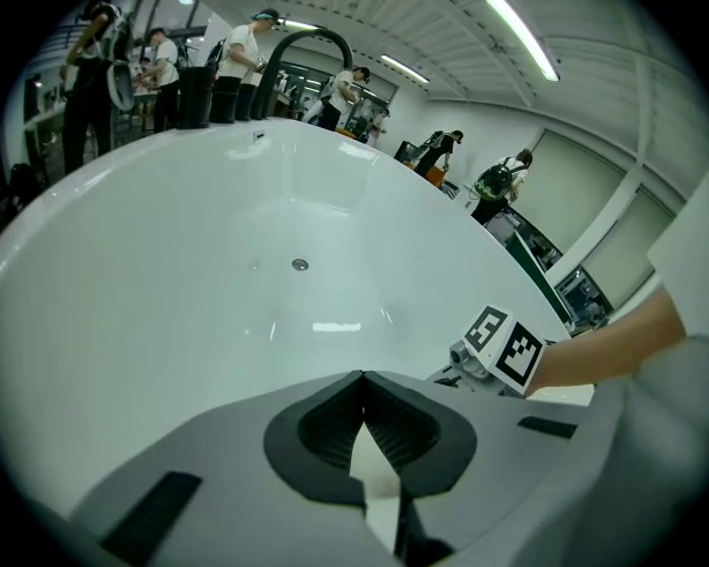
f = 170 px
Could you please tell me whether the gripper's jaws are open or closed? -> Closed, with the tips touching
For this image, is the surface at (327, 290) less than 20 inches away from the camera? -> No.
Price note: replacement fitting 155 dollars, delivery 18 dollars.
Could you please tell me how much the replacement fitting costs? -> 155 dollars
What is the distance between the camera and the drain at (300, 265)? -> About 26.7 inches.
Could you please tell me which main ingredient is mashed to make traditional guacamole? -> Avocado
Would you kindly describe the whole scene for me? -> The view looks over a large, glossy white basin that resembles a bathtub, with a gripper in the foreground. An arm reaches in from the right beside a second device carrying black-and-white square markers. Several people stand or work in the bright room behind, under ceiling strip lights.
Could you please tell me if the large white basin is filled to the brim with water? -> No, it isn't
